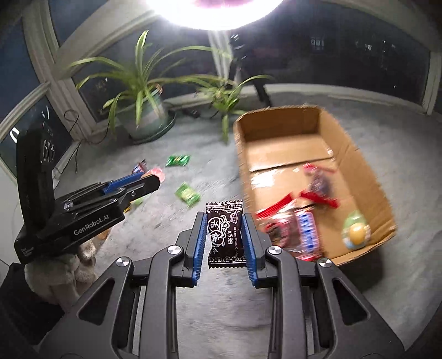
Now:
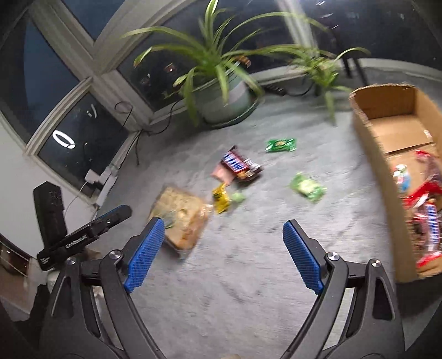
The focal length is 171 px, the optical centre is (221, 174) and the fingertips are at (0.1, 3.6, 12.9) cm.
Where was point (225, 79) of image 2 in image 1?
[140, 105]
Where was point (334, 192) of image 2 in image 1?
[209, 199]
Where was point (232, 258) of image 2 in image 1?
[129, 247]
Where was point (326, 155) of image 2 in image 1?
[211, 169]
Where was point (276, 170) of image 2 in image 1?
[169, 181]
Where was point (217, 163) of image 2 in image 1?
[129, 173]
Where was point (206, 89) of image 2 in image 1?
[128, 111]
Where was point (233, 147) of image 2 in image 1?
[143, 160]
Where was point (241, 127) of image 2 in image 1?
[154, 144]
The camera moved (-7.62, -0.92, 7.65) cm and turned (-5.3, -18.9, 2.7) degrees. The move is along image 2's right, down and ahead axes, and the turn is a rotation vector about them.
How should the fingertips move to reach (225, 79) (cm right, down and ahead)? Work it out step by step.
Match in image 1: (140, 105)
Lens distortion: too large to triangulate
Depth by eye ~ 25.4 cm
Right of the camera ~ 0.6 cm
Down from the camera ~ -15.9 cm
Offset = (right, down, depth) - fingertips = (0.6, -15.9, 25.4) - (0.1, 3.6, 12.9) = (0.5, -19.5, 12.5) cm
Would closing now pinch that exact spot? no
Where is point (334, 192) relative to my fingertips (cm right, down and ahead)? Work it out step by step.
Match in image 1: (209, 199)
Lens distortion: too large to triangulate
Depth by eye ~ 18.3 cm
Right of the camera ~ 14.5 cm
Down from the camera ~ 2.3 cm
Offset = (right, down, depth) - fingertips = (14.5, 2.3, 18.3) - (0.1, 3.6, 12.9) = (14.4, -1.3, 5.4) cm
Would closing now pinch that exact spot? no
